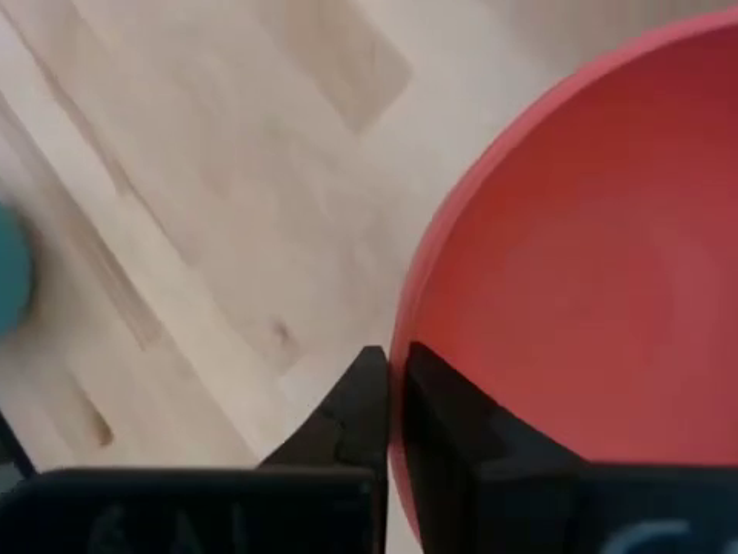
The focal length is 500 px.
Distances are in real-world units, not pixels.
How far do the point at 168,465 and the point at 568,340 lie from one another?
318mm

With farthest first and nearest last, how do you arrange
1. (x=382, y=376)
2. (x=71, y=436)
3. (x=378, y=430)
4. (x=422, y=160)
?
(x=71, y=436), (x=422, y=160), (x=382, y=376), (x=378, y=430)

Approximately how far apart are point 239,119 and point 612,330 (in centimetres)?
25.8

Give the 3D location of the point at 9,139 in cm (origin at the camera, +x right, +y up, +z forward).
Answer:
(-28.6, 11.0, 37.5)

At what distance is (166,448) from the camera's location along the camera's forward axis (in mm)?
352

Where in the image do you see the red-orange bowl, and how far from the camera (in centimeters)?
(626, 262), 13.6 centimeters

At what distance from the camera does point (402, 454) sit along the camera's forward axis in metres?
0.09

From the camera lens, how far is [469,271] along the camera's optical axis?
4.81 inches

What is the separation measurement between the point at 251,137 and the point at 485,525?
0.30m

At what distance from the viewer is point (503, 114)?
271 mm

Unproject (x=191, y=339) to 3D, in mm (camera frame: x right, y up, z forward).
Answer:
(-124, -43, 339)

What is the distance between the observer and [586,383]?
0.14 m

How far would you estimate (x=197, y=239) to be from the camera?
13.02 inches

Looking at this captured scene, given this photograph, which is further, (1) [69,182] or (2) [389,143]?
(1) [69,182]

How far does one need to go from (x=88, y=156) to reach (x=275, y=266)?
0.17 m

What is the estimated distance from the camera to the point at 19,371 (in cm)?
39.1

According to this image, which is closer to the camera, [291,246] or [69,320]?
[291,246]

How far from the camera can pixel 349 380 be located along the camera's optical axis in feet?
0.28
